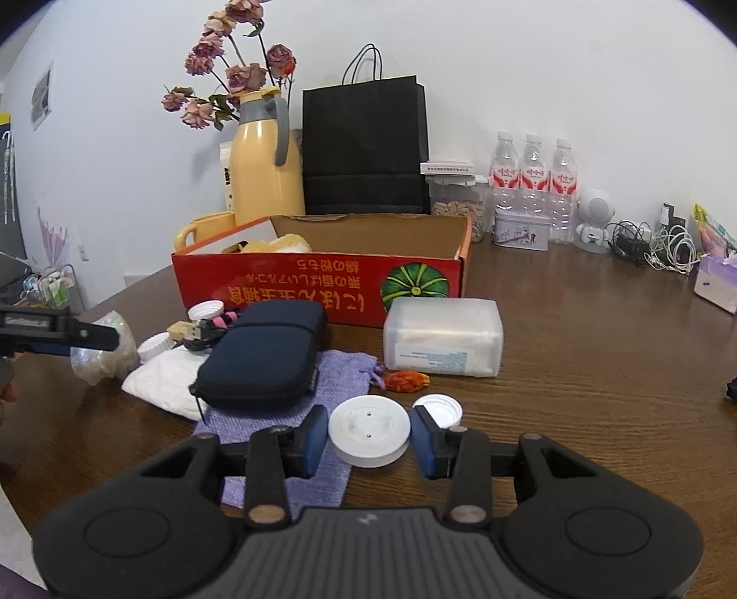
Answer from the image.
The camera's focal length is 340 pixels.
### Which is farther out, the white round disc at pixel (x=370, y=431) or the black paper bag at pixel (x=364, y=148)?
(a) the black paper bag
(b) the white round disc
(a)

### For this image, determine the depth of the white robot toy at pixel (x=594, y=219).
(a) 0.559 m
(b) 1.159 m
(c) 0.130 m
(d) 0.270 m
(a)

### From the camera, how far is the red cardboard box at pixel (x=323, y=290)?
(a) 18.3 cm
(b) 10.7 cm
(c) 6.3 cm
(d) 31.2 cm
(d)

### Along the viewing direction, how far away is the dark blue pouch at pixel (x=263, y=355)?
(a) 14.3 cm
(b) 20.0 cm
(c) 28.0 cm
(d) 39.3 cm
(b)

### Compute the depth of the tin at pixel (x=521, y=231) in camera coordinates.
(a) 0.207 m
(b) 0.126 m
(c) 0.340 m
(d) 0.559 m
(d)

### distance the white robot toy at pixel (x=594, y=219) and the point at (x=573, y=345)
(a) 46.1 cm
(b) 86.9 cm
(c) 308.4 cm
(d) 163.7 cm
(a)

